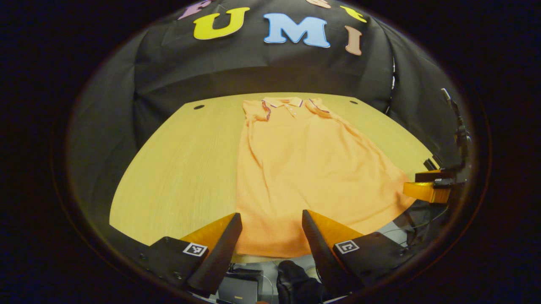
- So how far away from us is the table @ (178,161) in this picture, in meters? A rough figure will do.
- Maybe 0.27 m.
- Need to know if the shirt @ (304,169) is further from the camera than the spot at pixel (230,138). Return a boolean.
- False
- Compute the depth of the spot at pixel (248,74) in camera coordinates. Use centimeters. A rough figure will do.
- 62 cm or so.
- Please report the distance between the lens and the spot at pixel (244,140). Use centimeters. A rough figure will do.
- Its depth is about 33 cm.
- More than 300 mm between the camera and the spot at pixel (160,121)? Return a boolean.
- True
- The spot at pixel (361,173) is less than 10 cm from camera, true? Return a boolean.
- False
